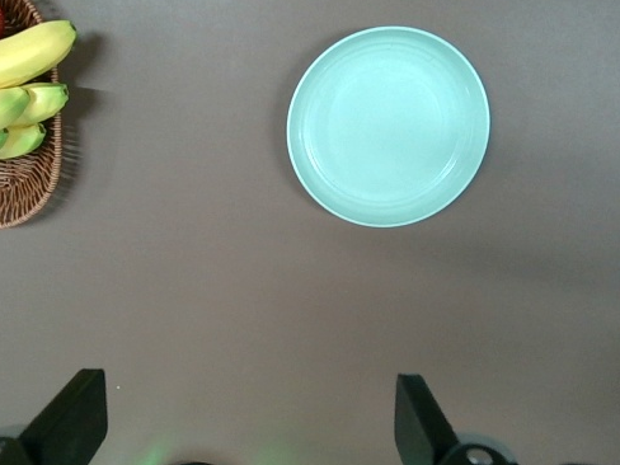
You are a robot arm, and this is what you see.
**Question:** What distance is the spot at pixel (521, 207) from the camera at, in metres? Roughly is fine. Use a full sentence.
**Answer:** In this image, the depth of the spot at pixel (521, 207) is roughly 0.54 meters.

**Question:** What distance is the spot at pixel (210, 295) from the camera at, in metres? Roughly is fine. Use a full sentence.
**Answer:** In this image, the depth of the spot at pixel (210, 295) is roughly 0.58 meters.

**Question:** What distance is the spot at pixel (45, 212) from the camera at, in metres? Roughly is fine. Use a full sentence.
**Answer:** In this image, the depth of the spot at pixel (45, 212) is roughly 0.55 meters.

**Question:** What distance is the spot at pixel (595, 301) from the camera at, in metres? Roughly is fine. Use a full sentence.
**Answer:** In this image, the depth of the spot at pixel (595, 301) is roughly 0.58 meters.

